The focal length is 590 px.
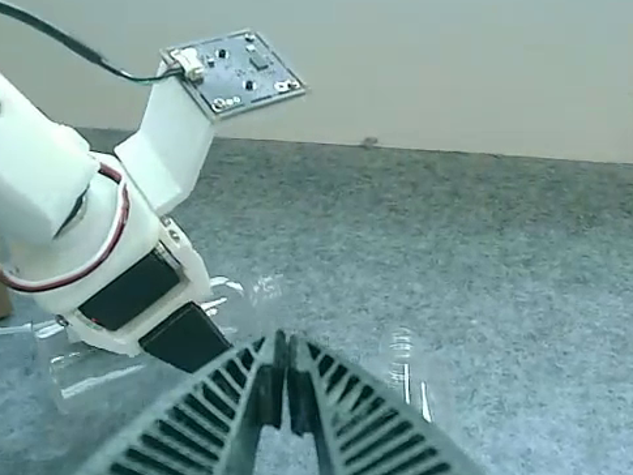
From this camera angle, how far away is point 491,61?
416 millimetres

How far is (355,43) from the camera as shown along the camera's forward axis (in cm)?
41.7

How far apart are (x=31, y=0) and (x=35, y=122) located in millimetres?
316

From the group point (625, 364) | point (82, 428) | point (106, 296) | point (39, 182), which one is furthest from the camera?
point (625, 364)

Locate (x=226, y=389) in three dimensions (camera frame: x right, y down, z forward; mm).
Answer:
(-17, 29, 111)

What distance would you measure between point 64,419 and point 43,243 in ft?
0.339

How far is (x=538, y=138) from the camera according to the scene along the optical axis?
44.6 cm

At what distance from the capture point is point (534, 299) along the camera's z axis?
31.7cm

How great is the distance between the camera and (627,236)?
36.8 centimetres

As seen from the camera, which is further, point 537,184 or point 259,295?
point 537,184

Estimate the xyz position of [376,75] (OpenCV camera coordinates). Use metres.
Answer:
(0.044, -0.119, 0.429)

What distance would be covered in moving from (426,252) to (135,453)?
0.276 metres

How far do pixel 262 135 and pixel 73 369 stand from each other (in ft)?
0.811

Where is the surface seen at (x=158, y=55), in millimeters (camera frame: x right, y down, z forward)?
(-116, -134, 436)

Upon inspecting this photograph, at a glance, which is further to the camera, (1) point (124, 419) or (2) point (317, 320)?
(2) point (317, 320)

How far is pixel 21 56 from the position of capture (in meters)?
0.447

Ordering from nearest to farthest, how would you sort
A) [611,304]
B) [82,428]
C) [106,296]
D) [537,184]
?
[106,296]
[82,428]
[611,304]
[537,184]

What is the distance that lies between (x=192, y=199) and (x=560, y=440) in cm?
25.8

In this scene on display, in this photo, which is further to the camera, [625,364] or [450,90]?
[450,90]

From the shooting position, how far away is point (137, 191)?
203 mm

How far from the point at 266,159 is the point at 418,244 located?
141 millimetres

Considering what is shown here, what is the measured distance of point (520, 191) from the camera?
1.344 ft

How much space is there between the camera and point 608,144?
443 millimetres
